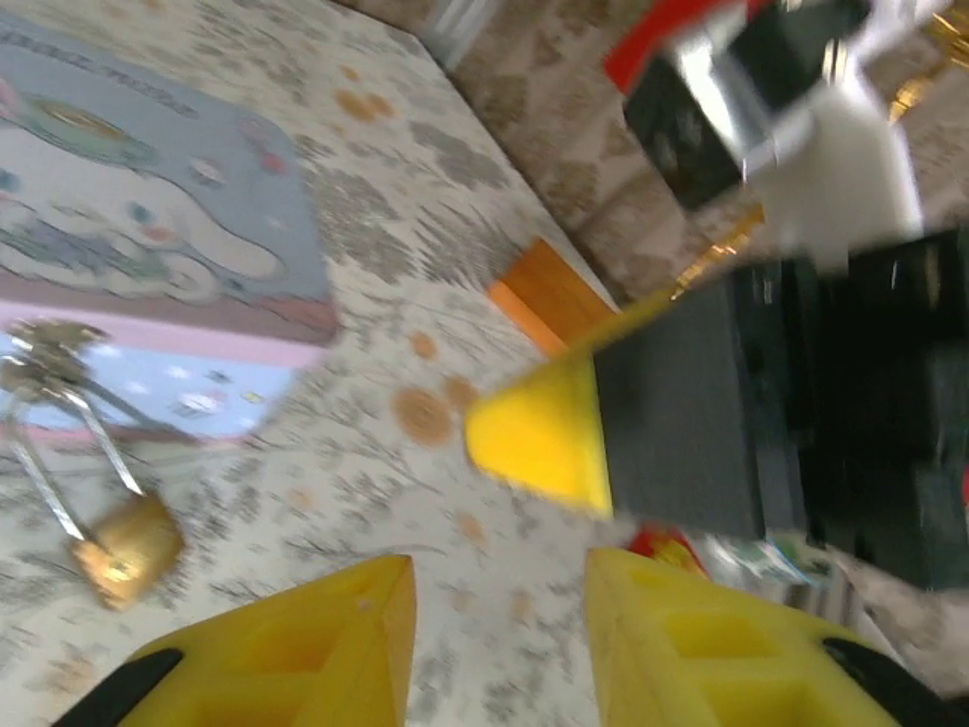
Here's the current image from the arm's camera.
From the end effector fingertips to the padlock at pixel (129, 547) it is 5.9 inches.
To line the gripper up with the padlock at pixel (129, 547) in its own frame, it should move 4.6 inches to the left and 2.4 inches down.
